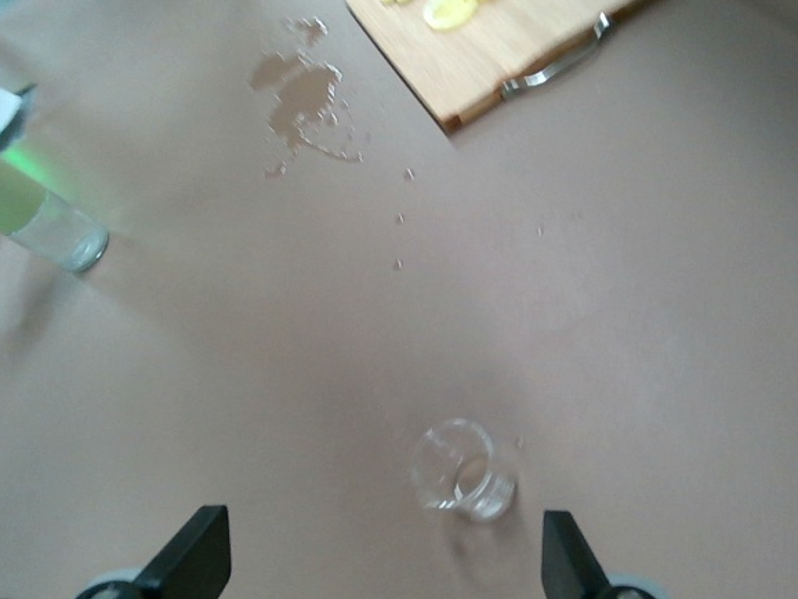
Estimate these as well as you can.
Operator: How far to go forward till I'm level with the cup at pixel x=457, y=469 (cm)? Leave out the unit.
Robot: 18.4
Operator: From the jaws, how far left or right is the cup at pixel x=457, y=469 (cm)? Leave out the unit. Positive means right.
Robot: 3.3
